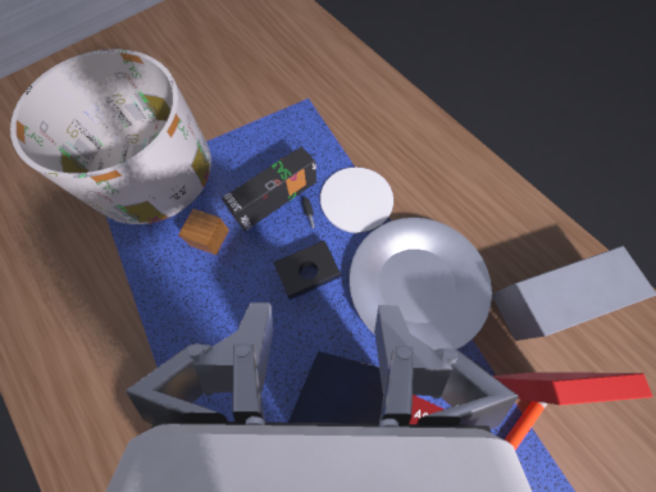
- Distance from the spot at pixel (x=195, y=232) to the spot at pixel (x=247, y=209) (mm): 62 millimeters
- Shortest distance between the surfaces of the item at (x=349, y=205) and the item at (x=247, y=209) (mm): 11 millimeters
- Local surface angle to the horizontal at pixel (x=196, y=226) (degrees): 0 degrees
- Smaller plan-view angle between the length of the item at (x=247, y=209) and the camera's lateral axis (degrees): 39 degrees
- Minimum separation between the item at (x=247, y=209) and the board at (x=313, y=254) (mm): 59 millimeters
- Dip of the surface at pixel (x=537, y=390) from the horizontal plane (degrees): 90 degrees
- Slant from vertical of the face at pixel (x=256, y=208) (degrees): 1 degree
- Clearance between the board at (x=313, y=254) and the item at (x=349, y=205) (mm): 28 millimeters
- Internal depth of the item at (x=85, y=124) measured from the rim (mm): 102 millimeters
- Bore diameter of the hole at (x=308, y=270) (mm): 21 millimeters
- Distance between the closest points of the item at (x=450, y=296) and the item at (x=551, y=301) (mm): 7 millimeters
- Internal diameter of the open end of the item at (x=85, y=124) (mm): 152 millimeters
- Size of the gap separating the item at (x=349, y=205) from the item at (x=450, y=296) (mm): 13 millimeters
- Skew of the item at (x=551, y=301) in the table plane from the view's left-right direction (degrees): 18 degrees
